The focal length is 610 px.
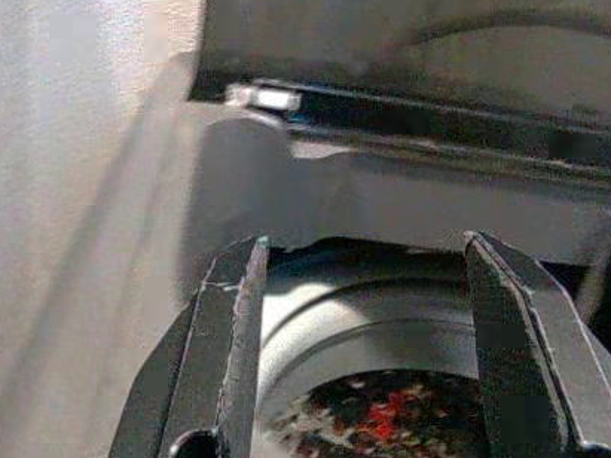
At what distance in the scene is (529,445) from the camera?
0.079m

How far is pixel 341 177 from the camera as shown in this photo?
40.4 centimetres

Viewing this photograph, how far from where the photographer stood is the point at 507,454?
87 mm

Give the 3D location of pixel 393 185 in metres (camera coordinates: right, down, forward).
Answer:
(0.059, -0.030, 0.413)

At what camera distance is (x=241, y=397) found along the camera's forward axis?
3.24 inches

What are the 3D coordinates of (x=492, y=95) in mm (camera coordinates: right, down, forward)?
(132, -94, 423)

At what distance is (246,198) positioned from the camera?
378 millimetres

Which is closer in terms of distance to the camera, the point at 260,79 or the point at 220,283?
the point at 220,283

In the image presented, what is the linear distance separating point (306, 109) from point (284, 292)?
0.444 ft

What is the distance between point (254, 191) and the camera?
38.1cm

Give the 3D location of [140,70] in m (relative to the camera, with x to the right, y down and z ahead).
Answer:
(-0.156, -0.150, 0.562)

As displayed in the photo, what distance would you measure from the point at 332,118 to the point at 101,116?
0.273 meters

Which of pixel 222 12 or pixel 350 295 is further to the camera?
pixel 350 295

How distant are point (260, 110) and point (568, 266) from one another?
0.844ft

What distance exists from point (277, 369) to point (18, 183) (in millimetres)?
284

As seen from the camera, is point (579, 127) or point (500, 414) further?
point (579, 127)

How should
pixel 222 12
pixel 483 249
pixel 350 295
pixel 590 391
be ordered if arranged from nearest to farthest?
pixel 590 391, pixel 483 249, pixel 222 12, pixel 350 295

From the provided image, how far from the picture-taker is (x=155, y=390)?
0.077 m

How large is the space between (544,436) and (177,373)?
45 millimetres

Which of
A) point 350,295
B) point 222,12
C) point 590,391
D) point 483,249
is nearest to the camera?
point 590,391

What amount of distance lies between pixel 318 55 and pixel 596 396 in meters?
0.349

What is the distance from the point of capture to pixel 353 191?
0.412m

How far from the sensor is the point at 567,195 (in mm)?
427
